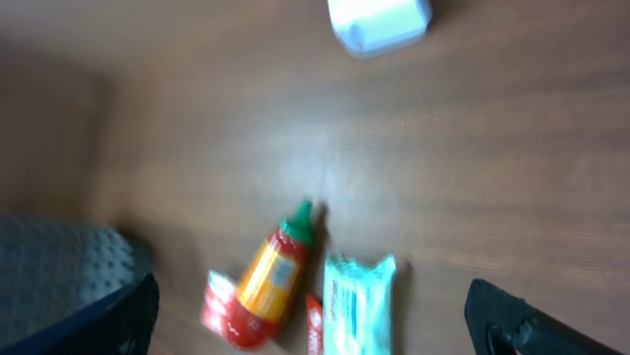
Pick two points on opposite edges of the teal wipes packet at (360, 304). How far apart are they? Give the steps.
Physical span ≈ 6.6 cm
Edges: (324, 304), (390, 304)
Span in pixels = 390 - 324 = 66 px
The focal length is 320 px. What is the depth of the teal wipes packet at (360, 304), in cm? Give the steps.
Depth = focal length × physical span / span in pixels = 320 × 6.6 / 66 = 32.0 cm
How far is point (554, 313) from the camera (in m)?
0.240
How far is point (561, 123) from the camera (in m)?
0.254
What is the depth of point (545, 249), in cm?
24.8
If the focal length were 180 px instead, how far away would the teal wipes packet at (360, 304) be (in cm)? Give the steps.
Depth = focal length × physical span / span in pixels = 180 × 6.6 / 66 = 18.0 cm
